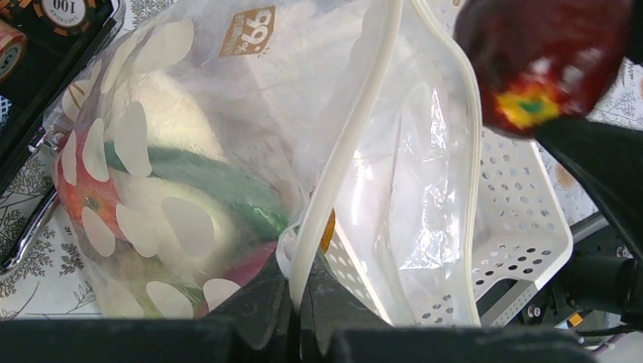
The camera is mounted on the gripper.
What's the z-distance of pixel (473,343) from the camera in metres?
approx. 0.033 m
How far away from the viewer does pixel (343,14) sit in metres?
approx. 0.132 m
Pixel (196,195) is it farther from camera than pixel (568,186)? Answer yes or no.
no
